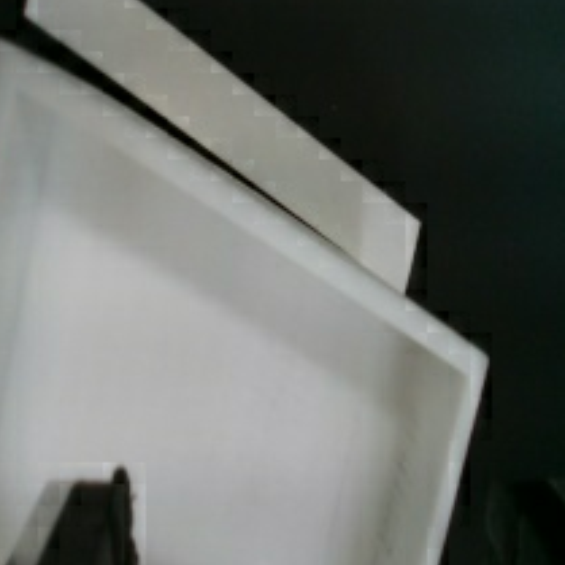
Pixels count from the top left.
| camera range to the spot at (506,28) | 0.223 m. |
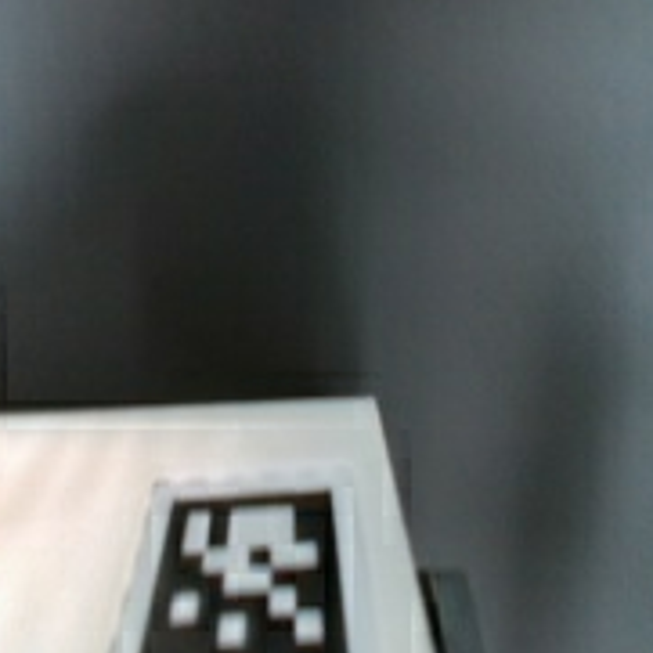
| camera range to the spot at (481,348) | 0.141 m. |
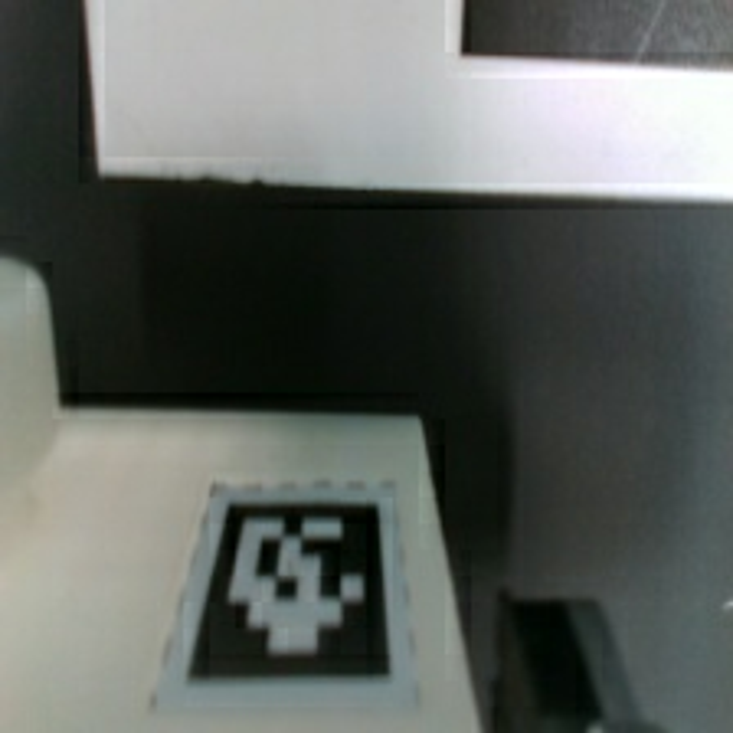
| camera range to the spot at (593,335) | 0.092 m. |
